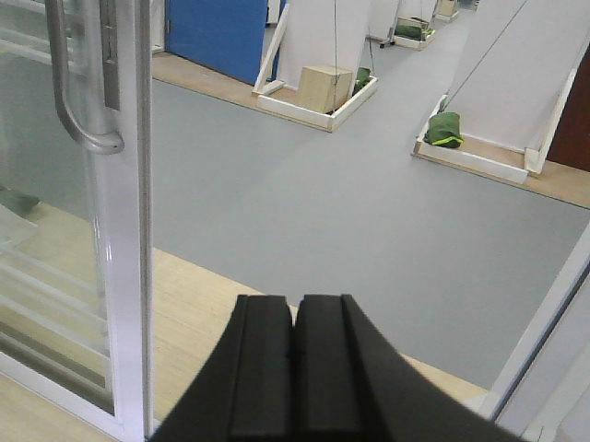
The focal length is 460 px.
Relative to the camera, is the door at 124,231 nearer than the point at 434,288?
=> yes
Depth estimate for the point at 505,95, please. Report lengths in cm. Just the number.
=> 281.7
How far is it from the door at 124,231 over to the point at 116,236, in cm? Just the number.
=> 1.8
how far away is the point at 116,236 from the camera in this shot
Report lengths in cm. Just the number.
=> 72.6
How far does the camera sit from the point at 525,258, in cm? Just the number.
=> 191.6
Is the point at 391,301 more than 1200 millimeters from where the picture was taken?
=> yes
